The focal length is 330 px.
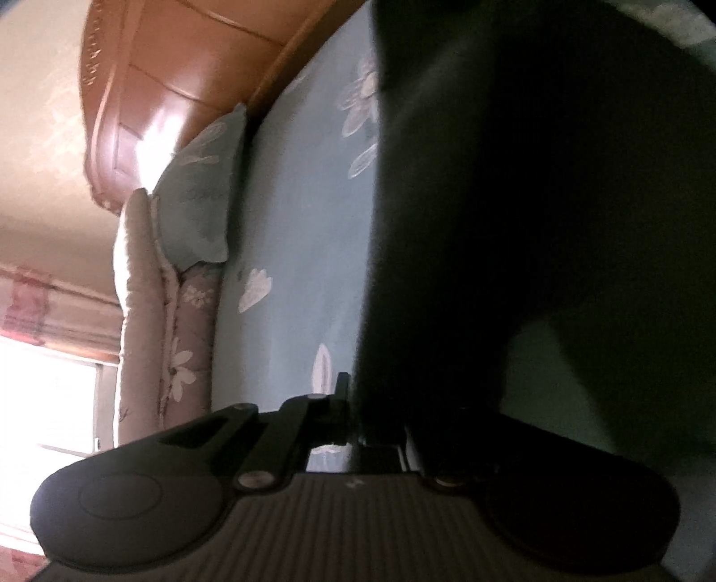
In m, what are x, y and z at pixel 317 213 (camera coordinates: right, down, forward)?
(-0.044, -0.107, 0.390)

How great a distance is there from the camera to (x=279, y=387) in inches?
15.25

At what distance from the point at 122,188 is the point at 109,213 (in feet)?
1.45

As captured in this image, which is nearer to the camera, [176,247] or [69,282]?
[176,247]

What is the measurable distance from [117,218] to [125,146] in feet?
2.38

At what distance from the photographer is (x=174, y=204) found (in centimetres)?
66.6

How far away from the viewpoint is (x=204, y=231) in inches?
25.31

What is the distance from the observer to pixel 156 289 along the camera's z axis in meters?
0.69

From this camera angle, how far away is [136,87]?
2.125 ft

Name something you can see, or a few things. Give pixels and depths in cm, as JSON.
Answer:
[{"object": "brown wooden headboard", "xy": [178, 80], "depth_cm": 63.8}]

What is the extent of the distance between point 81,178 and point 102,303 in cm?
91.6

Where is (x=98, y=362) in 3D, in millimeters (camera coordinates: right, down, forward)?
(-1624, 380, 1645)

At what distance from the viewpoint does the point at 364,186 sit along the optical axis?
319 mm

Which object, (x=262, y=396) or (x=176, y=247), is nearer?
(x=262, y=396)

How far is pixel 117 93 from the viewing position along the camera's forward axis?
2.159ft

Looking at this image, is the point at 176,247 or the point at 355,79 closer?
the point at 355,79

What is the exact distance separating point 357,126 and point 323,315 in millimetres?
227

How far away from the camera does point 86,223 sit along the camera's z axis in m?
1.46
